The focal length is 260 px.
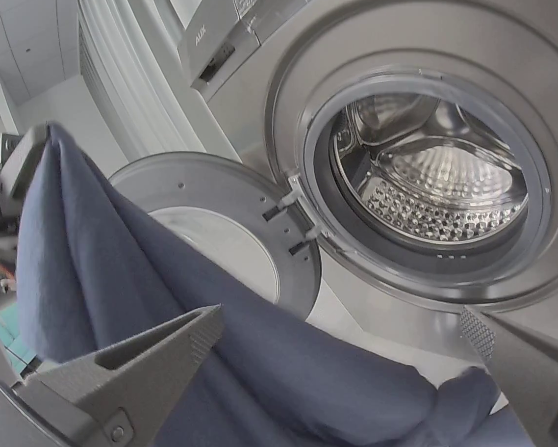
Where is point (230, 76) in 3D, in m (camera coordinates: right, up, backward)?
(-0.082, 0.216, -0.347)

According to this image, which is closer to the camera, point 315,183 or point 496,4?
point 496,4

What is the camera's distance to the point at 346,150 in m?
0.622

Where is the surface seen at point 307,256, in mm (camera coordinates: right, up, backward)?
(49, -60, -460)

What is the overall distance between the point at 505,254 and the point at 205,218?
437mm

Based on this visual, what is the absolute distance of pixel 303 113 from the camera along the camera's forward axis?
31.4 centimetres

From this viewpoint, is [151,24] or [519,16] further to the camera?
[151,24]

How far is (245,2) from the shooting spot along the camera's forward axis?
0.750 feet

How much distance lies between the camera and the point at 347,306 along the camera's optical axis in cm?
63.1

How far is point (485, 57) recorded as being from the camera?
131mm

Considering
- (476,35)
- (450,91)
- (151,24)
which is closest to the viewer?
(476,35)

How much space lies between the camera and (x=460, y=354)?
0.444 meters

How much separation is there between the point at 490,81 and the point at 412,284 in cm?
34.4

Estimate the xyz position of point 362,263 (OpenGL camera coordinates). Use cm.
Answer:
(15.3, -7.9, -46.4)

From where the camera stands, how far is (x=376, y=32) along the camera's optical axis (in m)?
0.179

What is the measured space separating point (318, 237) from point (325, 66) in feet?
1.051

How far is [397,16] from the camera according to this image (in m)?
0.155

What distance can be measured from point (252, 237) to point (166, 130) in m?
1.467

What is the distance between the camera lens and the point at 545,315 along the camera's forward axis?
23.2 centimetres

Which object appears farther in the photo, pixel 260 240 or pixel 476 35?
pixel 260 240

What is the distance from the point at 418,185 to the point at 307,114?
397mm

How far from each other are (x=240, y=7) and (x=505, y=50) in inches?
11.16

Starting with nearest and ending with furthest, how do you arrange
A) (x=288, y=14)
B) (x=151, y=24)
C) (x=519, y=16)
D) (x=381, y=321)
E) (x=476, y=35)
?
(x=519, y=16), (x=476, y=35), (x=288, y=14), (x=381, y=321), (x=151, y=24)
